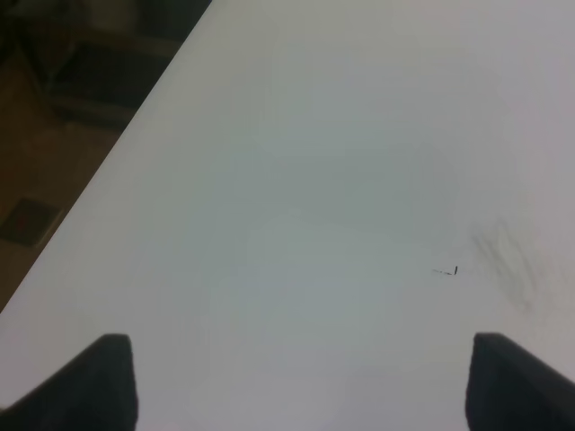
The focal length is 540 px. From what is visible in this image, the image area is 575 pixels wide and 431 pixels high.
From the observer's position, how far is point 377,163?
1.576ft

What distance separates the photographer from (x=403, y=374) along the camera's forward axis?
381mm

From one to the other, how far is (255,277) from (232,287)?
20 millimetres

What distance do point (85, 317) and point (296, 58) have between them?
1.058 feet

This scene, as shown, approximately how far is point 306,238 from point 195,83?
21.5 centimetres

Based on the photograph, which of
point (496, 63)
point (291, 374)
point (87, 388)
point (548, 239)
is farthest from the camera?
point (496, 63)

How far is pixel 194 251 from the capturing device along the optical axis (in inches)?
17.45

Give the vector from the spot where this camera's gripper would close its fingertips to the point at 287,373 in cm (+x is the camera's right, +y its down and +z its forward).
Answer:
(-0.7, 7.9, 26.2)

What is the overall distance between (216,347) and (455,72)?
1.131ft

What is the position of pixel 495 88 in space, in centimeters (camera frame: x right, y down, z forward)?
(19.1, -12.3, 51.7)

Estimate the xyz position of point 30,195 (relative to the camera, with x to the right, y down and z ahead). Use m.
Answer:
(-0.669, -0.060, 1.405)

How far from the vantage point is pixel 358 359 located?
0.388 metres

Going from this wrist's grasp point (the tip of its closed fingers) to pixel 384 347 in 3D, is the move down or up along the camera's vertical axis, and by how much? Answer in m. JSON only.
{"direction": "down", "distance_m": 0.062}

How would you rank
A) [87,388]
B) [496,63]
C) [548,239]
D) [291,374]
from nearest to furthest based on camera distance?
1. [87,388]
2. [291,374]
3. [548,239]
4. [496,63]

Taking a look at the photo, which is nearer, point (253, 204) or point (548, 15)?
point (253, 204)

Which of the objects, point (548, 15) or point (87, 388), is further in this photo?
point (548, 15)

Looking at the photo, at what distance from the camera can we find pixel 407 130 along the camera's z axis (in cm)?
49.8

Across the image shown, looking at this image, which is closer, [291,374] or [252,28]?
[291,374]

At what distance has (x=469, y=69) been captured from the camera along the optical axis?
0.533 meters

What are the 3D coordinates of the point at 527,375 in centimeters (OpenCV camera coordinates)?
(4.2, 2.8, 9.9)

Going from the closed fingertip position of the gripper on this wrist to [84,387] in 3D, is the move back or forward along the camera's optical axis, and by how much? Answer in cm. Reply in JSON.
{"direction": "back", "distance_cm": 2.9}

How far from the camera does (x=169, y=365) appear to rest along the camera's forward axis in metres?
0.393

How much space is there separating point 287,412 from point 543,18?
0.472 metres

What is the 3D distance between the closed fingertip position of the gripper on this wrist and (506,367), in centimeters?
4.2

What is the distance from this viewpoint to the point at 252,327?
40.5cm

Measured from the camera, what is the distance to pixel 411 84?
528 mm

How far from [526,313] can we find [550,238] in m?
0.069
